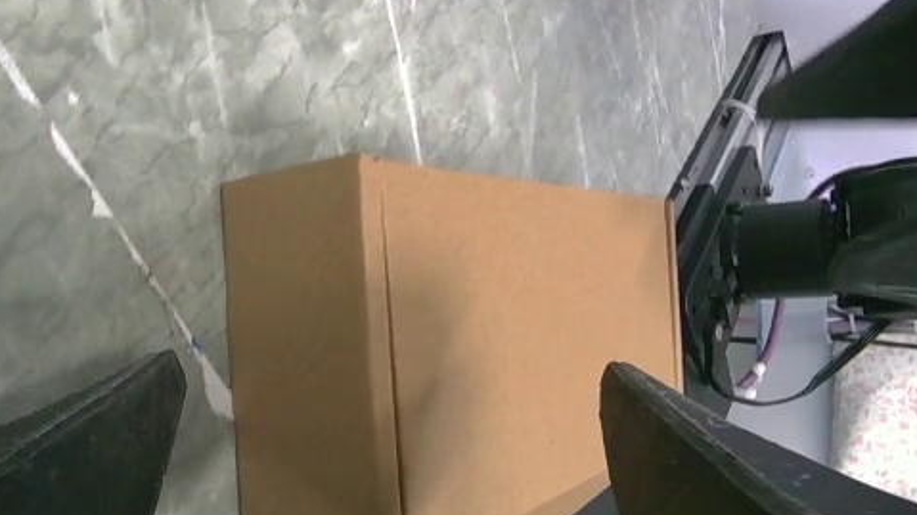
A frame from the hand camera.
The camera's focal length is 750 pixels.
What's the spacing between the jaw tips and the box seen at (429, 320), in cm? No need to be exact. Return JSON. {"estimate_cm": 3}
